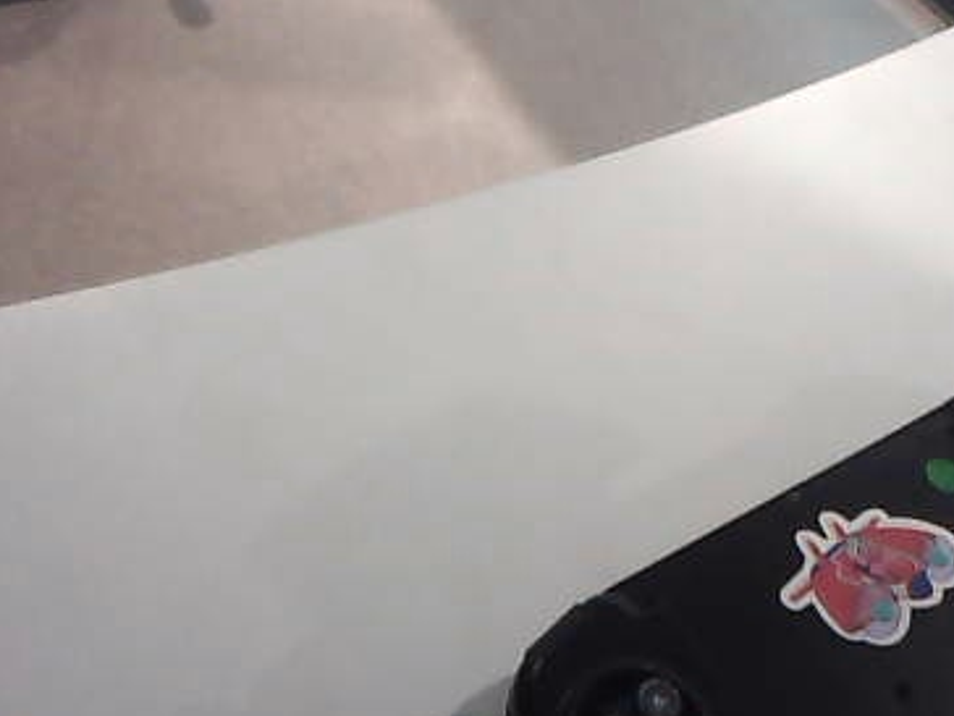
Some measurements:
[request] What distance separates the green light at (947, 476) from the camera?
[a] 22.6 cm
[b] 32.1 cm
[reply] [b]
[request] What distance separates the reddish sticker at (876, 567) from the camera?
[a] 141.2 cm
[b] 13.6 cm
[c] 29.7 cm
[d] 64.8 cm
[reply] [c]
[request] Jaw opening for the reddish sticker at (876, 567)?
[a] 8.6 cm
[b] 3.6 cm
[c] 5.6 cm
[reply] [b]
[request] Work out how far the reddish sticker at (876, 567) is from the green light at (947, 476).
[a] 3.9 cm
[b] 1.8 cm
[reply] [a]
